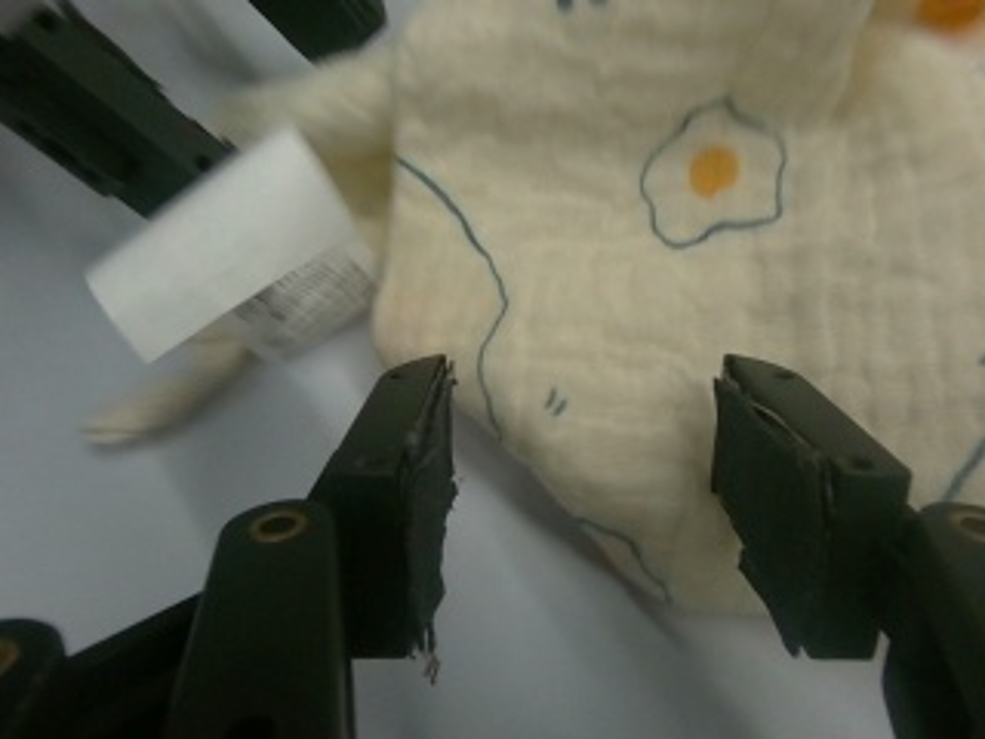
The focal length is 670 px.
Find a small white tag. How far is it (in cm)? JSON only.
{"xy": [260, 220], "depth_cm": 11.5}
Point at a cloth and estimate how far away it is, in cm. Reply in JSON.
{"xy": [820, 186], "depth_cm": 12.0}
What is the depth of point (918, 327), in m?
0.110
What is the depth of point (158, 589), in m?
0.119
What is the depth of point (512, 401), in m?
0.099
